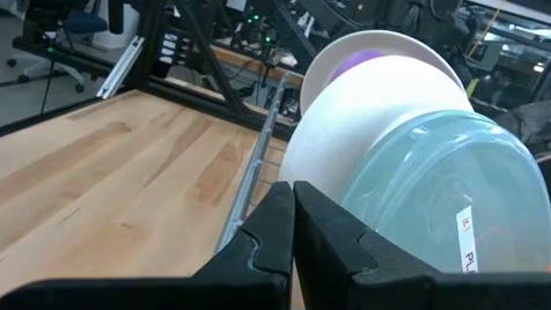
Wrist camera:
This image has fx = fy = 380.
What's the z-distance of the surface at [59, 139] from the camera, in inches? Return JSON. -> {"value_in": 19}
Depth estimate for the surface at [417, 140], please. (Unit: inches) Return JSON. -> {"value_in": 8}
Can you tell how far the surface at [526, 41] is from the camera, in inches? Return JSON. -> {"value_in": 170}
